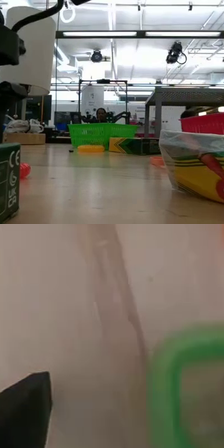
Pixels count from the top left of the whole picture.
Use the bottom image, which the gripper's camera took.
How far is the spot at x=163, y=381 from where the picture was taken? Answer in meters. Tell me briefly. The camera sees the spot at x=163, y=381 at a depth of 0.107 m.
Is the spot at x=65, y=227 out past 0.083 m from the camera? Yes
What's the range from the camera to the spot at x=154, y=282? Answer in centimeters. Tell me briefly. The spot at x=154, y=282 sits 10.8 cm from the camera.
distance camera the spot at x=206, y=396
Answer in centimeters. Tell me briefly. The camera sees the spot at x=206, y=396 at a depth of 10.6 cm.
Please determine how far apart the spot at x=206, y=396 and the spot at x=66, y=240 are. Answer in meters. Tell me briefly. The straight-line distance between the spot at x=206, y=396 and the spot at x=66, y=240 is 0.063 m.
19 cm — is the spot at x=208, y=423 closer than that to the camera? Yes
